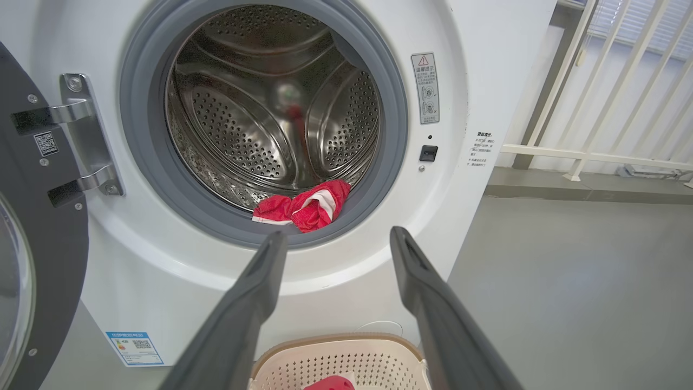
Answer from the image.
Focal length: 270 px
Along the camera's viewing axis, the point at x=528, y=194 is 4.1 ft out.
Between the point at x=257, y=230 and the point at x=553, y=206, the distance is 4.6 ft.
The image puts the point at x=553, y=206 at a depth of 4.0 ft.
